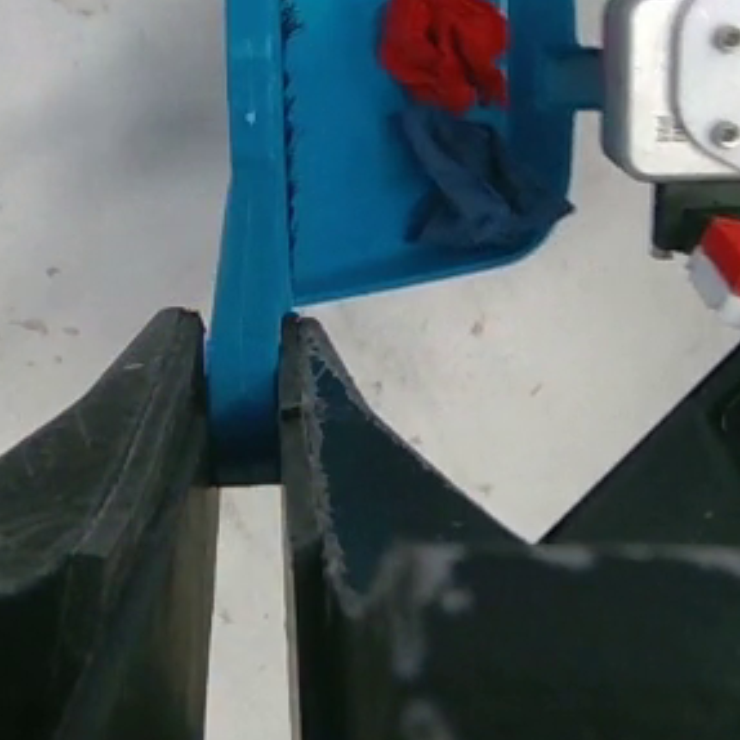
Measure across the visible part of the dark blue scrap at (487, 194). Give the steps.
Actual size ≈ 3.7 cm
Endpoints: (480, 125), (493, 245)
Apparent size = √((493 − 480)² + (245 − 125)²) = 121 px
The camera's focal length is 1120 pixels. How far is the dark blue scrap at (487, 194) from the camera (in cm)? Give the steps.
Distance = focal length × actual size ÷ apparent size = 1120 × 3.7 ÷ 121 = 34.2 cm
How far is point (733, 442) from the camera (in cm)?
54.8
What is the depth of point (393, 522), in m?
0.08
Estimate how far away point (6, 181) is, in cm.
40.1
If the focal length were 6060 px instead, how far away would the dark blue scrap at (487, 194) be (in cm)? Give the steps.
Distance = focal length × actual size ÷ apparent size = 6060 × 3.7 ÷ 121 = 185.3 cm
